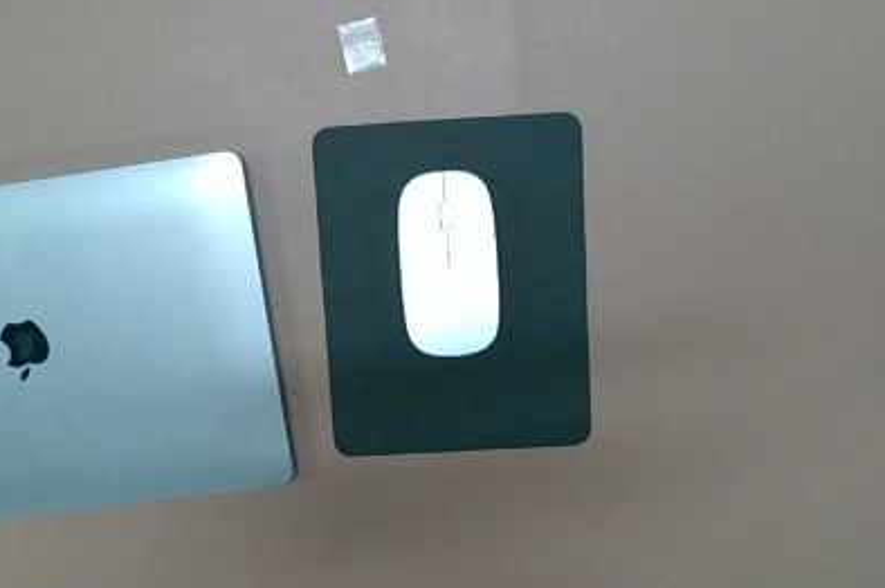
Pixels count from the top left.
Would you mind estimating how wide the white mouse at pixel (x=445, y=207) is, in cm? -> 5.9 cm
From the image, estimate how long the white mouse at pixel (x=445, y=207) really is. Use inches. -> 4.5 in
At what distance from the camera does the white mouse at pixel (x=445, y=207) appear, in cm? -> 52.9 cm
